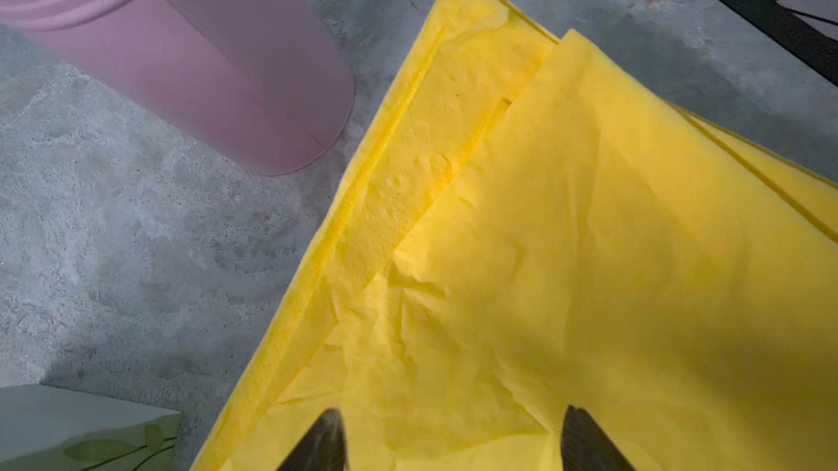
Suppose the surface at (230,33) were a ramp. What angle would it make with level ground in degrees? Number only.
88
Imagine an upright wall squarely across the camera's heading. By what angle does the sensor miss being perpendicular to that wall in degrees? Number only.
18
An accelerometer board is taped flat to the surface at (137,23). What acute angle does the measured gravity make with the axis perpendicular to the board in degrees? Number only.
89
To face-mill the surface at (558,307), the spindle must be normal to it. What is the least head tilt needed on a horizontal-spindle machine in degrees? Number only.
71
